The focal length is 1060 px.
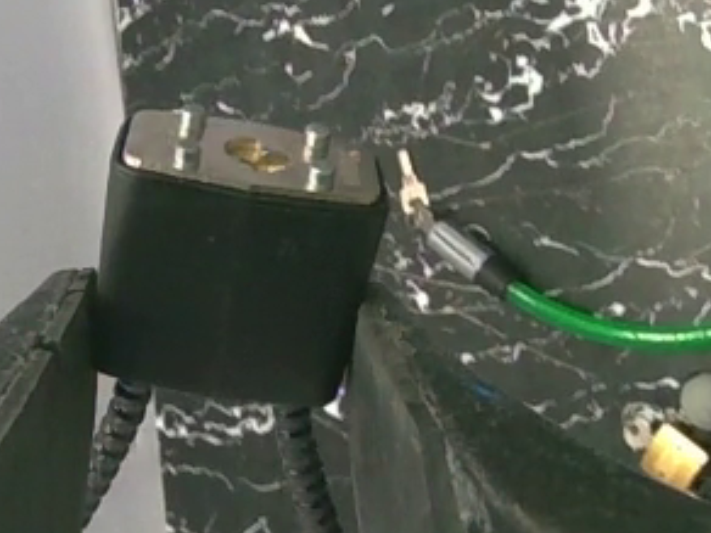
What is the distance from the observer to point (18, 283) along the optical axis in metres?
0.780

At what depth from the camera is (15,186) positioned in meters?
0.804

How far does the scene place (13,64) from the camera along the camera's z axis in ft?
2.660

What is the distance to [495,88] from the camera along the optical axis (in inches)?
24.51

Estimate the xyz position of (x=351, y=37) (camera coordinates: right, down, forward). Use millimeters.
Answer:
(-4, -152, 694)

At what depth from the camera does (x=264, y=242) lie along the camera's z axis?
0.124m

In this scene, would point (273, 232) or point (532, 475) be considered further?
point (273, 232)

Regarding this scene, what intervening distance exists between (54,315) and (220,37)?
68.5 centimetres

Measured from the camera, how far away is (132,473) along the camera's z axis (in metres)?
0.857

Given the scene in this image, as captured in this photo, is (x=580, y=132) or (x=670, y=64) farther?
(x=580, y=132)

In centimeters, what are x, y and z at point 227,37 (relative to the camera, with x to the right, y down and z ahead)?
(-9.7, -17.2, 77.5)

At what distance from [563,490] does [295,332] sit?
0.192 ft

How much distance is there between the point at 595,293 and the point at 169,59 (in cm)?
40.6

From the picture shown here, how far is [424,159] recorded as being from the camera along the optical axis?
2.162ft

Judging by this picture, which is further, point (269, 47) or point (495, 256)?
point (269, 47)

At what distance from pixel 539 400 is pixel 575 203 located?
0.114 metres

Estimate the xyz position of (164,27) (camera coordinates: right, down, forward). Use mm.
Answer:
(-154, -192, 826)

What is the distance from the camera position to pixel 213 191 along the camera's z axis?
12.0cm

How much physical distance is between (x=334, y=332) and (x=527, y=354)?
1.631ft

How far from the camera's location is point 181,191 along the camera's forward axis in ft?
0.392

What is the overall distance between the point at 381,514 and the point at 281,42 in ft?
2.156

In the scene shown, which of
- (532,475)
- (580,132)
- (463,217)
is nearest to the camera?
(532,475)

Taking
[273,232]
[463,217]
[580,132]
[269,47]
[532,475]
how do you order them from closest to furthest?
[532,475], [273,232], [580,132], [463,217], [269,47]
